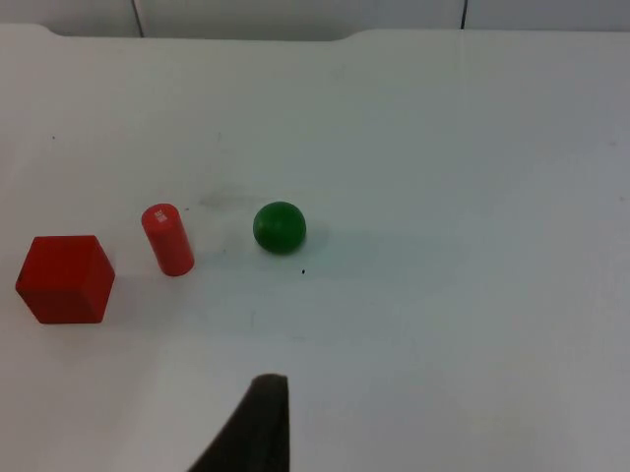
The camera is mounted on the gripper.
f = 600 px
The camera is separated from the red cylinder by 46 centimetres.
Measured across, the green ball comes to 4 centimetres.
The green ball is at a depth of 49 centimetres.
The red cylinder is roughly 3 centimetres across.
